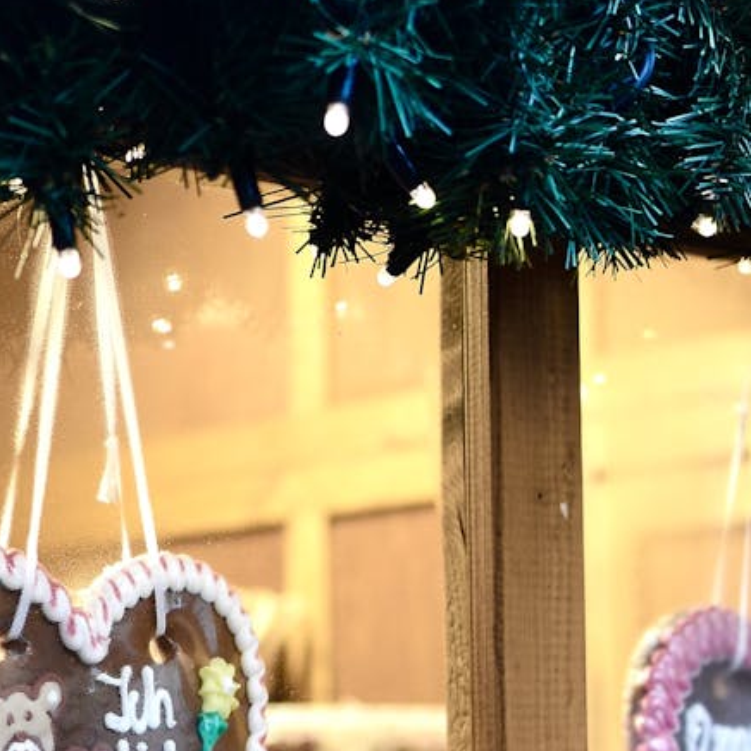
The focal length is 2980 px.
(1) In this picture, how far from the camera is the hanging string at (121,391)?
Solution: 118.7 cm
(2) How far is the point at (533,2) to the hanging string at (121,391)?
Solution: 22.8 cm
(3) What's farther from the viewpoint: the point at (364,720) or the point at (190,130)?
Solution: the point at (364,720)
